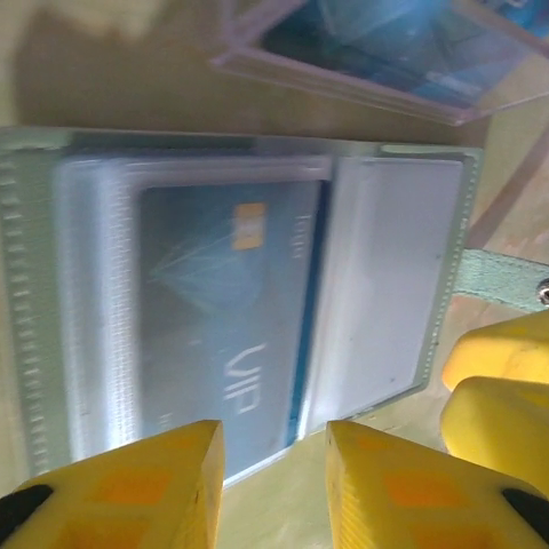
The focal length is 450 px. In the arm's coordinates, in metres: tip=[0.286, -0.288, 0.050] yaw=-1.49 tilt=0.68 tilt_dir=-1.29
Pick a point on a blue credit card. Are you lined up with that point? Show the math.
Blue credit card: at (224, 310)
Where the gripper would land if lowered vertically: (215, 364)
Error right in the image ≈ 0.002 m
Error up in the image ≈ 0.015 m
Image right, in the arm's axes = (cos(yaw), sin(yaw)) = (cos(-1.49), sin(-1.49)) = (0.081, -0.997)
Image up, in the arm's axes = (-sin(yaw), cos(yaw)) = (0.997, 0.081)
Move = error right * image right + error up * image up = 0.002 * (0.081, -0.997) + 0.015 * (0.997, 0.081) = (0.015, -0.001) m
New position = tip + move = (0.286, -0.288) + (0.015, -0.001) = (0.301, -0.289) m
Distance to move = sqrt(0.015^2 + (-0.001)^2) = 0.015 m
Lined up (within 0.02 m)? 0.015 < 0.02, so yes
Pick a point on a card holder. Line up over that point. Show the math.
Card holder: at (395, 287)
Where the gripper would land if lowered vertically: (215, 364)
Error right in the image ≈ 0.075 m
Error up in the image ≈ 0.001 m
Image right, in the arm's axes = (cos(yaw), sin(yaw)) = (cos(-1.49), sin(-1.49)) = (0.081, -0.997)
Image up, in the arm's axes = (-sin(yaw), cos(yaw)) = (0.997, 0.081)
Move = error right * image right + error up * image up = 0.075 * (0.081, -0.997) + 0.001 * (0.997, 0.081) = (0.007, -0.075) m
New position = tip + move = (0.286, -0.288) + (0.007, -0.075) = (0.293, -0.363) m
Distance to move = sqrt(0.007^2 + (-0.075)^2) = 0.075 m
Lined up before moving (within 0.02 m)? 0.075 >= 0.02, so no
